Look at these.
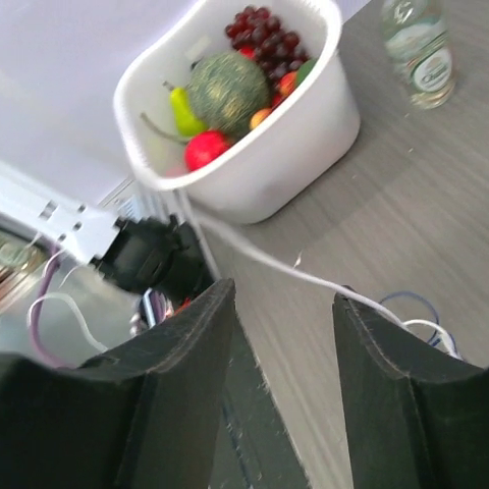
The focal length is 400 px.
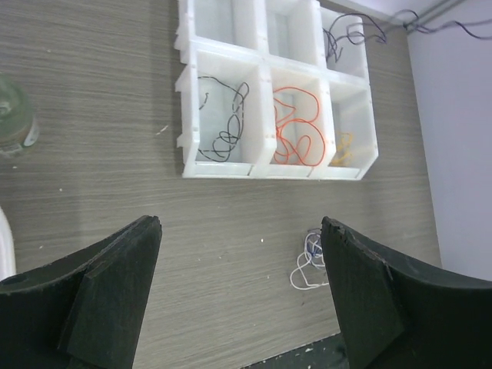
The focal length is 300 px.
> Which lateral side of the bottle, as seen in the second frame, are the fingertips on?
right
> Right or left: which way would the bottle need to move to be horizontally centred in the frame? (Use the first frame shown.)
left
